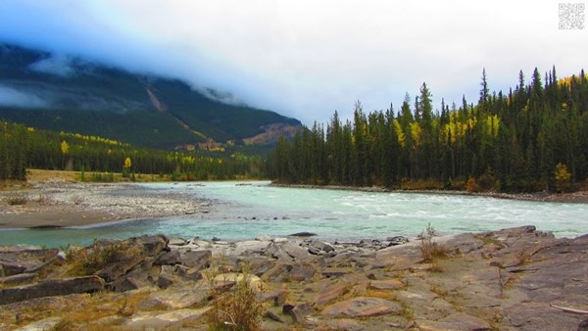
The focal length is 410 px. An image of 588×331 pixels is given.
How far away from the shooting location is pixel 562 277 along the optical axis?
31.4 feet

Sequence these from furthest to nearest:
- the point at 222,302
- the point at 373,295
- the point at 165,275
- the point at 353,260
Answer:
the point at 353,260 → the point at 165,275 → the point at 373,295 → the point at 222,302

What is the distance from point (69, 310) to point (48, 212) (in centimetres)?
3664

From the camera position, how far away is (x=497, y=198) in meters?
68.2

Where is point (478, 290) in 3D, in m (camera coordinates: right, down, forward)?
(4.30, 2.91, 9.49)

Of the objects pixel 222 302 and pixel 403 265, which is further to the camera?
pixel 403 265

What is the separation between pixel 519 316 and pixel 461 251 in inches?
305

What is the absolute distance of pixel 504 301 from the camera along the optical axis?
852 cm

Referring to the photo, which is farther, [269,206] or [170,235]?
[269,206]

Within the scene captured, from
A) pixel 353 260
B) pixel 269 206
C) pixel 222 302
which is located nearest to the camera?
pixel 222 302

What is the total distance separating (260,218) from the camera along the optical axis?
3728 centimetres

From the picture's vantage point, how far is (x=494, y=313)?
25.4ft

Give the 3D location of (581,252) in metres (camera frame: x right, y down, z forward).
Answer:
(8.15, 2.46, 11.54)

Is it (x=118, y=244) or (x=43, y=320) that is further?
(x=118, y=244)

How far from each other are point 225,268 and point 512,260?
346 inches

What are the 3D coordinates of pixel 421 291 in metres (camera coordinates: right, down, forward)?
(2.96, 2.91, 9.43)

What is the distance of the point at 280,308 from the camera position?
8445mm

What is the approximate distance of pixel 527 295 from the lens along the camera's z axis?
28.8 feet

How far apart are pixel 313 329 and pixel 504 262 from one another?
774cm

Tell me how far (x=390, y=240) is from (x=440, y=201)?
39.1m

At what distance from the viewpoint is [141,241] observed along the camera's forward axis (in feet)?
48.1

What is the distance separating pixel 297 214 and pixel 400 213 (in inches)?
404

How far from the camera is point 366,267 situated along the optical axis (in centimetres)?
1323
